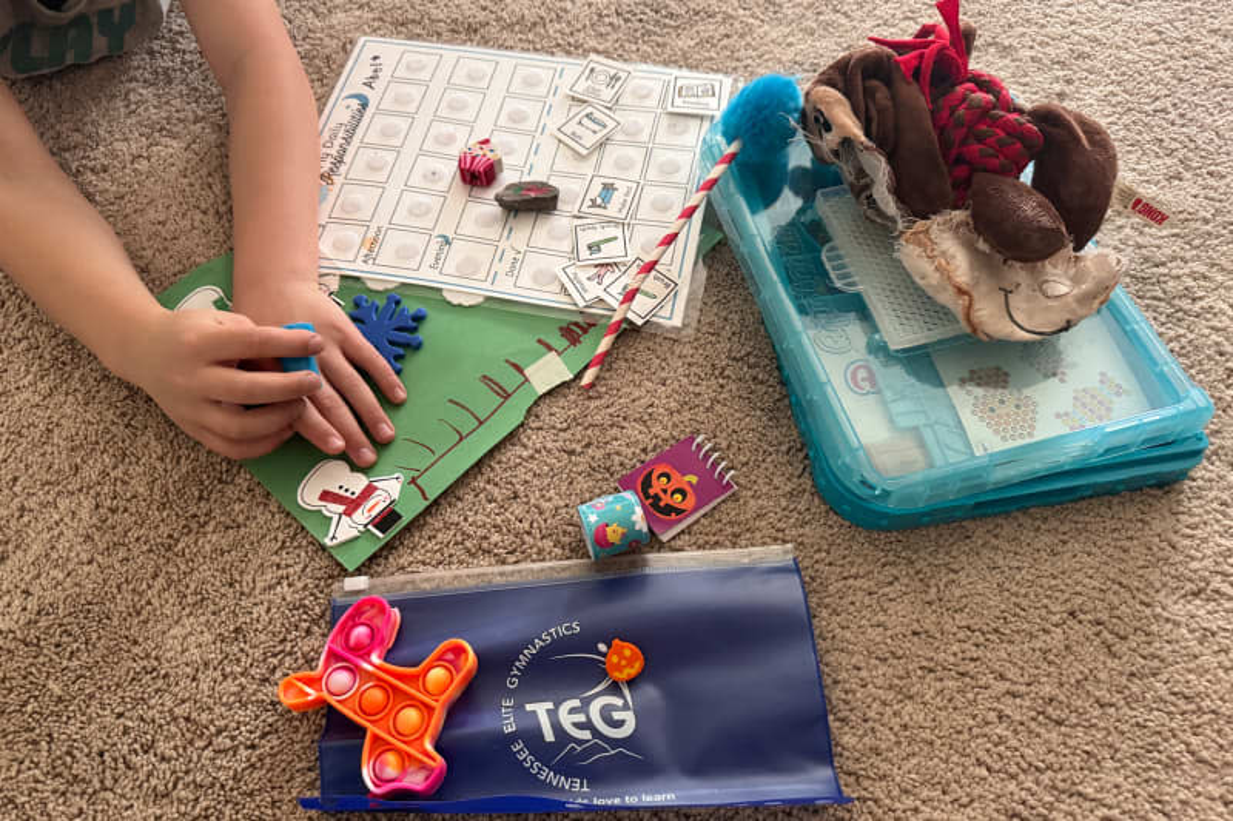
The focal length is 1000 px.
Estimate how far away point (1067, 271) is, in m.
0.60
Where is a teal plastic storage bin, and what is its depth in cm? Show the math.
Position in the image: (948, 387)
Edge pixels: (712, 207), (1175, 479)
Size in the image = sqrt((1175 - 712)**2 + (479 - 207)**2) = 537 px
Actual size ~ 33.6 cm
Distance = focal length * actual size / size in the image = 1000 * 33.6 / 537 = 62.6 cm
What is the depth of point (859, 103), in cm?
61.2
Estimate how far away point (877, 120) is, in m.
0.61
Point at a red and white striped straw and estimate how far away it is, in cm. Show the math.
Position in the image: (654, 261)
Edge pixels: (583, 384), (734, 140)
Size in the image = sqrt((734 - 583)**2 + (384 - 140)**2) = 287 px
Actual size ~ 19.5 cm
Distance = focal length * actual size / size in the image = 1000 * 19.5 / 287 = 67.9 cm
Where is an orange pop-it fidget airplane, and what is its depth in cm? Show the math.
Position in the image: (386, 697)
Edge pixels: (339, 619), (440, 784)
Size in the image = sqrt((440 - 339)**2 + (784 - 619)**2) = 193 px
Actual size ~ 10.8 cm
Distance = focal length * actual size / size in the image = 1000 * 10.8 / 193 = 56.0 cm
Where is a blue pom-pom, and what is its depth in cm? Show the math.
Position in the image: (763, 117)
Edge pixels: (735, 160), (789, 77)
Size in the image = sqrt((789 - 735)**2 + (160 - 77)**2) = 99 px
Actual size ~ 6.7 cm
Distance = focal length * actual size / size in the image = 1000 * 6.7 / 99 = 67.7 cm
